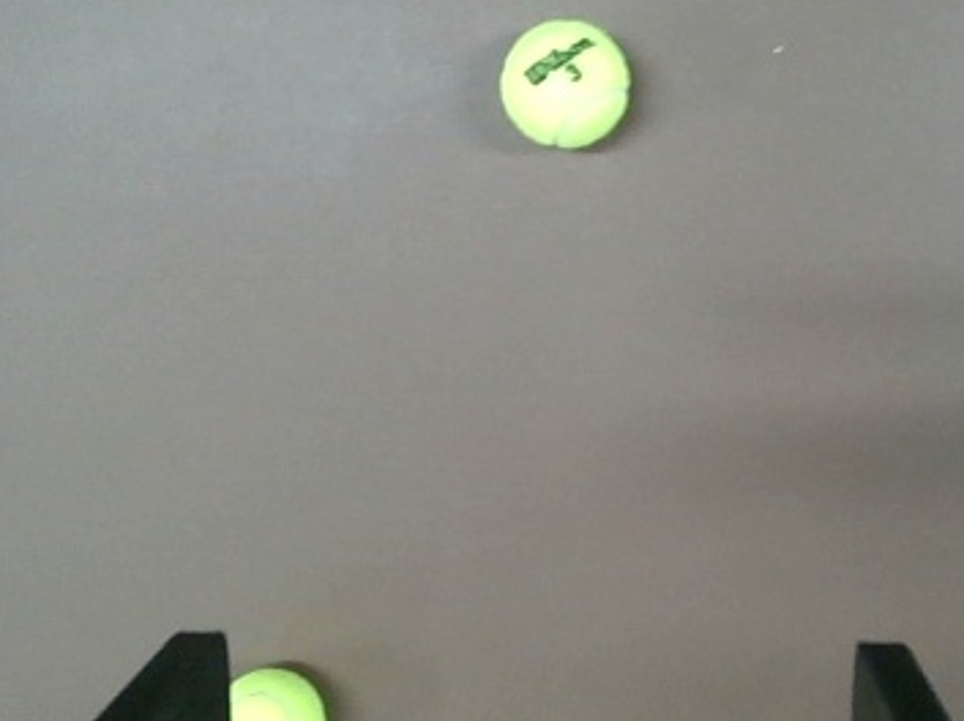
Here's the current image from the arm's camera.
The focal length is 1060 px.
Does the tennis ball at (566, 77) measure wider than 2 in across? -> Yes
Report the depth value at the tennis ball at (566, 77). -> 21.6 in
